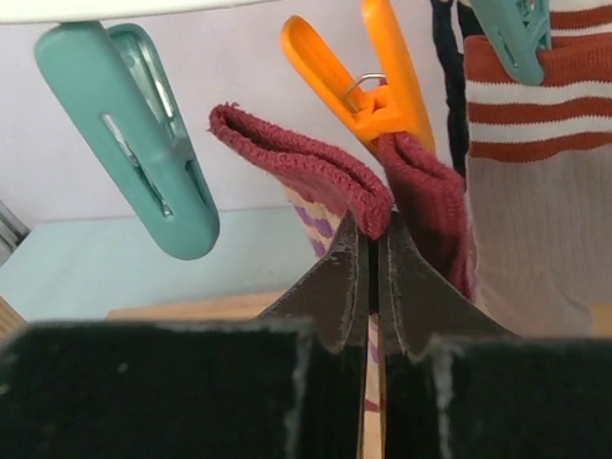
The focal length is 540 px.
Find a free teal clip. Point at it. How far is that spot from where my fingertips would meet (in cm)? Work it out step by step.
Where the fingertips would meet: at (373, 224), depth ~ 14.9 cm
Free teal clip: at (140, 133), depth ~ 11.6 cm
Forward = object depth - fingertip depth = 11.6 - 14.9 = -3.3 cm
Right of the fingertips ~ -5.0 cm
Down from the fingertips ~ -2.3 cm
Total distance = sqrt(forward**2 + right**2 + down**2) = sqrt((-3.3)**2 + (-5.0)**2 + (-2.3)**2) = 6.4 cm
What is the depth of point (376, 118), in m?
0.137
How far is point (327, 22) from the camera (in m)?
0.534
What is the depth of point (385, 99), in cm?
13.9
